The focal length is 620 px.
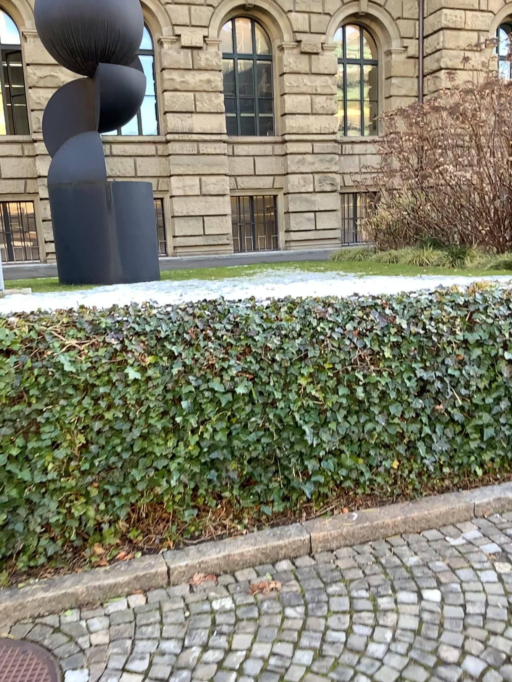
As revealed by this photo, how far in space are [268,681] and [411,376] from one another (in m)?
1.91

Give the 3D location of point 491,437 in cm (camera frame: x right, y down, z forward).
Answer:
(141, 58, 375)

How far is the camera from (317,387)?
3.40 m

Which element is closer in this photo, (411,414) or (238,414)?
(238,414)

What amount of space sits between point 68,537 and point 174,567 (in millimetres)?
534

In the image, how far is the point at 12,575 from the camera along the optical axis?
2.91 m

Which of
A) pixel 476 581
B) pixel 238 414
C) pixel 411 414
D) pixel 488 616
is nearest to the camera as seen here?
pixel 488 616

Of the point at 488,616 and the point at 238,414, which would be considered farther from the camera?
the point at 238,414

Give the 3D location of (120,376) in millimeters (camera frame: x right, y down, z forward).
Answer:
(-659, 172, 3038)

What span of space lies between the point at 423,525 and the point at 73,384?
77.6 inches

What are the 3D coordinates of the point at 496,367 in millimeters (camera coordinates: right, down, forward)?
(1463, 160, 3790)

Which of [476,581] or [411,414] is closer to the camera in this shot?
[476,581]

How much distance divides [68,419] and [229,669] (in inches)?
52.0

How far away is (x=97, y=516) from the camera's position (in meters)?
3.05

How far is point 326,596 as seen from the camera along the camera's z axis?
109 inches

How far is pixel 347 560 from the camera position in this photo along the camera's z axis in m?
3.05

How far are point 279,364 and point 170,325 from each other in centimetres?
61

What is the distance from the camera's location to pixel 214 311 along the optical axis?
3488 millimetres

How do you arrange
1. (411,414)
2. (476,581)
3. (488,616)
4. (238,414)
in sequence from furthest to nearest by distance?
1. (411,414)
2. (238,414)
3. (476,581)
4. (488,616)

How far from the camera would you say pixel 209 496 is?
3.24 metres

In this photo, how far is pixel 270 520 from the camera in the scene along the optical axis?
333 centimetres

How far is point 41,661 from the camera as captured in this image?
2455 millimetres

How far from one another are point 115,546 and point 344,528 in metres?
1.18
